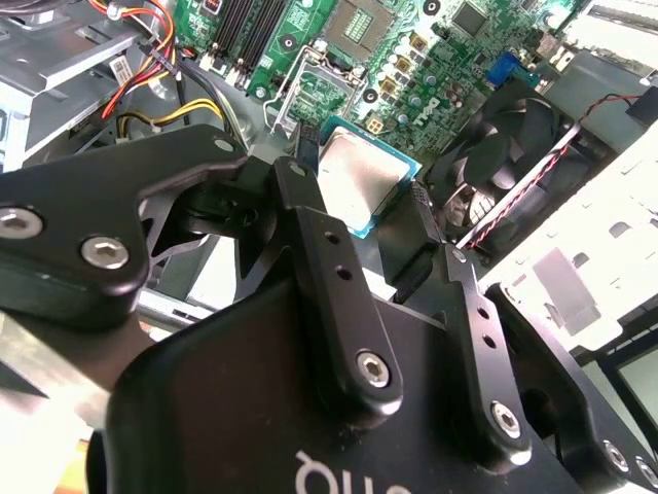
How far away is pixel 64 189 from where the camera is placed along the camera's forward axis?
7.1 cm

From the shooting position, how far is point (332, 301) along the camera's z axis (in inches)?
2.96

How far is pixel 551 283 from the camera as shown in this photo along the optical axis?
357mm

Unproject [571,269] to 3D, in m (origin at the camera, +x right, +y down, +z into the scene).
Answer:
(0.212, 0.021, 0.351)

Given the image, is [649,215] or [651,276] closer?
[649,215]

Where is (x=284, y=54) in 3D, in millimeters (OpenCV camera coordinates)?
(-32, -145, 308)

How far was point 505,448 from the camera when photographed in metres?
0.068

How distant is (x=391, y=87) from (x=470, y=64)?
6.3 centimetres

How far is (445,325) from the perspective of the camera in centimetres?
10.0

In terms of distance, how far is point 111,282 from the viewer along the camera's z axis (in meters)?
0.062

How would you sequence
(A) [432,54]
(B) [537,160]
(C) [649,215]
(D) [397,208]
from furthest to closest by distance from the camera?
1. (C) [649,215]
2. (A) [432,54]
3. (B) [537,160]
4. (D) [397,208]

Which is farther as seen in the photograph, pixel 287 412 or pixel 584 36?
pixel 584 36

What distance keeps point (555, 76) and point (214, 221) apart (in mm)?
275

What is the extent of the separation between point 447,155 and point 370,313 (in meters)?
0.247

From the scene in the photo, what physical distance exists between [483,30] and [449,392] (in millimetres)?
300

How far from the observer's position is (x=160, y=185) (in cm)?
8.5

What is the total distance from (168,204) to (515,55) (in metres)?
0.308

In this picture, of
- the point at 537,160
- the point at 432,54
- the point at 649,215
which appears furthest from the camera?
the point at 649,215

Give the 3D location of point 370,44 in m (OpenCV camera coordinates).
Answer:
(0.032, -0.149, 0.301)

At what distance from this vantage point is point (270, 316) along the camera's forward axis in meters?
0.075

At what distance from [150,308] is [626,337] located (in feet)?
6.007

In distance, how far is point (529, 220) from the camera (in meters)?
0.223

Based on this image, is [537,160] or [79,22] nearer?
[537,160]
